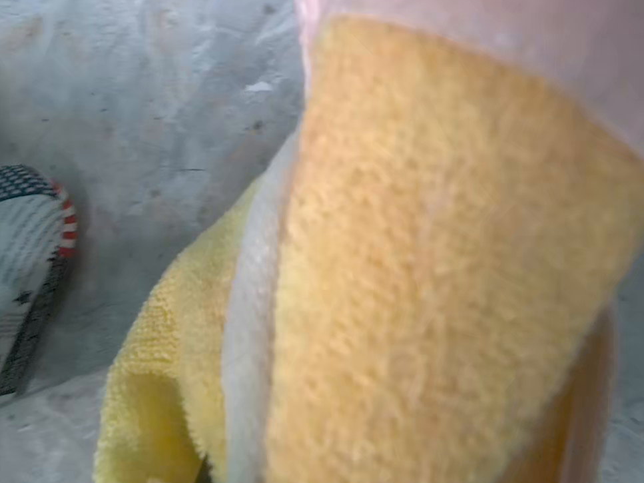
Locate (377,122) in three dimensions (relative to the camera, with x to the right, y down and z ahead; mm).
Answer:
(7, -14, 59)

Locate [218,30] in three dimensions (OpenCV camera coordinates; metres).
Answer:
(-0.050, -0.093, 0.203)

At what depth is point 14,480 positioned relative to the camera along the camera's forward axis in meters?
0.21

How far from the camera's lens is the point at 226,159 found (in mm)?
198

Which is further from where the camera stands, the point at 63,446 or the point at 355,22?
the point at 63,446

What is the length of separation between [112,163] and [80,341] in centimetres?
8.3

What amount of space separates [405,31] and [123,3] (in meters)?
0.21

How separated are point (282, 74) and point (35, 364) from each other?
0.18m

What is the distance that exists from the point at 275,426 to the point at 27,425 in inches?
8.26

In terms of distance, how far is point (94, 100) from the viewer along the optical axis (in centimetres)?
21.3

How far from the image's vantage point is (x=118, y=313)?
0.20m

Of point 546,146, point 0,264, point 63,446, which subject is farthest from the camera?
point 63,446

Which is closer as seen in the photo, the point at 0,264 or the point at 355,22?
the point at 355,22

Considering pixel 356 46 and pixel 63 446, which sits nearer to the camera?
pixel 356 46

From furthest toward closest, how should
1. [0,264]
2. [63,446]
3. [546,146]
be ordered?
[63,446] → [0,264] → [546,146]

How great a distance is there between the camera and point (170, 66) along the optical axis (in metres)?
0.21

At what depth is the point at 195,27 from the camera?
8.08 inches

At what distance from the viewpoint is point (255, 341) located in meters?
0.07

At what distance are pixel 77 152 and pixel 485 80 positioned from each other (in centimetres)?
21.4

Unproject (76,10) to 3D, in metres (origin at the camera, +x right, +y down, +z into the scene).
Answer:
(-0.132, -0.116, 0.218)

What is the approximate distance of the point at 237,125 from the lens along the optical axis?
0.651 ft

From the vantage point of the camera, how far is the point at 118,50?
8.35 inches
